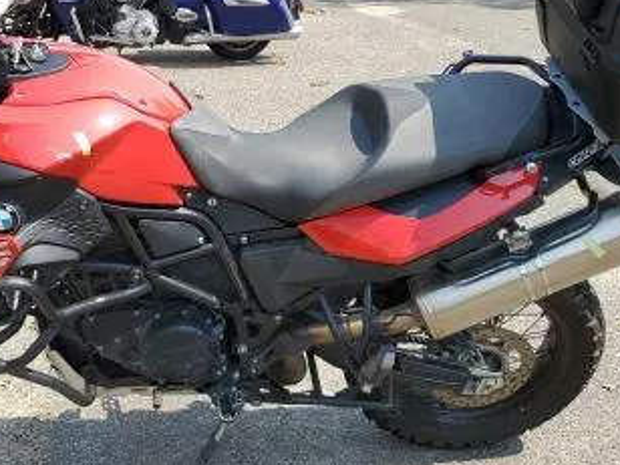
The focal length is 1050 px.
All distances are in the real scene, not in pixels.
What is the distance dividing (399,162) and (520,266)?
44 centimetres

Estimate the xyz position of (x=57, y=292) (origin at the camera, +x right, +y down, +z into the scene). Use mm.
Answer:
(-679, 163, 2784)

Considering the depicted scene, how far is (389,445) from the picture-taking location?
3401mm

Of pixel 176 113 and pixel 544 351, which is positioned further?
pixel 544 351

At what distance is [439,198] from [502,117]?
278mm

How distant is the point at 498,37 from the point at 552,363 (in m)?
6.86

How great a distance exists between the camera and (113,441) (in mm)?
3343

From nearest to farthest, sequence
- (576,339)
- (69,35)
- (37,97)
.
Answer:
(37,97), (576,339), (69,35)

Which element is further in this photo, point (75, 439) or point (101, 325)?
point (75, 439)

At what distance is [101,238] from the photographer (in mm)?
2676

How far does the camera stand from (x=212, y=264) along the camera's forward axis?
2763 millimetres

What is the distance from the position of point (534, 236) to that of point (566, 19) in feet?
1.89

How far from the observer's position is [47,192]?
2580mm

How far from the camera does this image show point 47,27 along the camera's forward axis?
26.0 feet

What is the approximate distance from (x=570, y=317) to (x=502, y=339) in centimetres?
21

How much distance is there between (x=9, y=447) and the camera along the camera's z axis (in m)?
3.30

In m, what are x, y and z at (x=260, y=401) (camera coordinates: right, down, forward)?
(-0.14, 0.49, 3.04)

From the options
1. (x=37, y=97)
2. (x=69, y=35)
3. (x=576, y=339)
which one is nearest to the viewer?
(x=37, y=97)

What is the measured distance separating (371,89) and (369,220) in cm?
40

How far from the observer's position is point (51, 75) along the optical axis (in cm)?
269

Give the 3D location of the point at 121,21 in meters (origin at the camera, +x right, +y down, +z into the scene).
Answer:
(-1.44, -1.62, 7.95)

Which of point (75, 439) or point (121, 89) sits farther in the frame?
point (75, 439)

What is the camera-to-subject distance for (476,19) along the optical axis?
1062 cm
